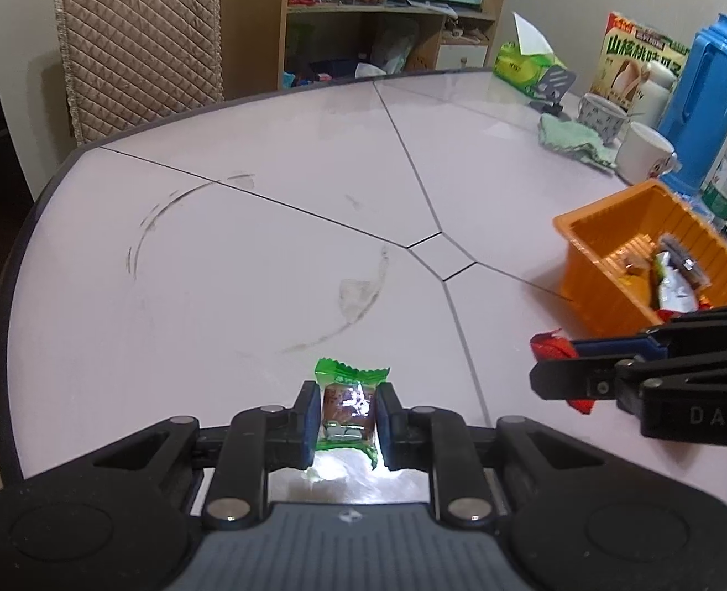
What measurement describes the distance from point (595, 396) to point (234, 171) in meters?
0.380

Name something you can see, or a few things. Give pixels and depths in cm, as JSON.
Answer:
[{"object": "green-wrapped snack", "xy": [348, 408], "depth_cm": 13.9}, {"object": "table", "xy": [250, 251], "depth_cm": 32.6}]

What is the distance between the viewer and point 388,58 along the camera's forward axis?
129.9cm

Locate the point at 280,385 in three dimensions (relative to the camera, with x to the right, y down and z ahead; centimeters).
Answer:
(-5.3, 5.7, 25.4)

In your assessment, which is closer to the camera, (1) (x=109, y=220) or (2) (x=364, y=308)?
(2) (x=364, y=308)

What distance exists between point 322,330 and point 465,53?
4.601 feet

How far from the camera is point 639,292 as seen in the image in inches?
14.33

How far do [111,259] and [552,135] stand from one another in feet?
1.979

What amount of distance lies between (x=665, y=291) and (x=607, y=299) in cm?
12.1

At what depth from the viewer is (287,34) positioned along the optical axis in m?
1.218

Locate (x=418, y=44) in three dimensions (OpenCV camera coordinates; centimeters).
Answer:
(19.6, -85.9, 122.0)

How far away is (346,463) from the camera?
22.7 cm

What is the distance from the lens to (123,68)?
0.792 metres

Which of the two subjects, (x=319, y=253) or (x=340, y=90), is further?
(x=340, y=90)

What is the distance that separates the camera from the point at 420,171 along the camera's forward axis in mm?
445

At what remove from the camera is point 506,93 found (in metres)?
0.706

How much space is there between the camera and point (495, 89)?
0.708 metres

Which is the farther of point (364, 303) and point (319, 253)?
point (319, 253)
